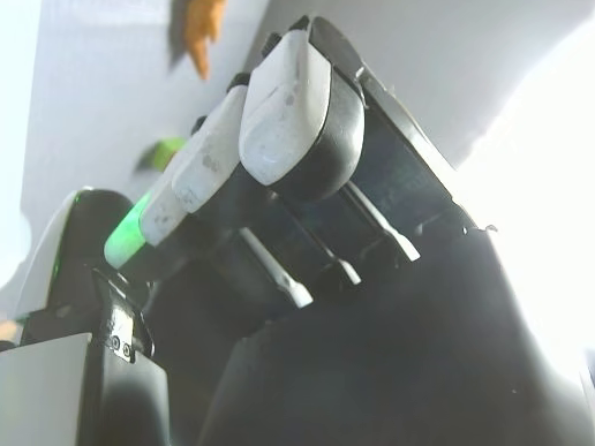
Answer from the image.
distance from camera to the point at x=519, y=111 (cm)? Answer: 47.3 centimeters.
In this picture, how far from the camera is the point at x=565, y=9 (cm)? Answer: I'd say 39.0 centimeters.
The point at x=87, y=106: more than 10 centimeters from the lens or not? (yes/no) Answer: Yes.
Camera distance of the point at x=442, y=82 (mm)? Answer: The point at x=442, y=82 sits about 486 millimeters away.
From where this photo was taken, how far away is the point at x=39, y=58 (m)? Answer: About 0.234 meters from the camera.
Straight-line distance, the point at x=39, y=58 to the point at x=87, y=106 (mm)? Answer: Estimated: 61 millimeters.
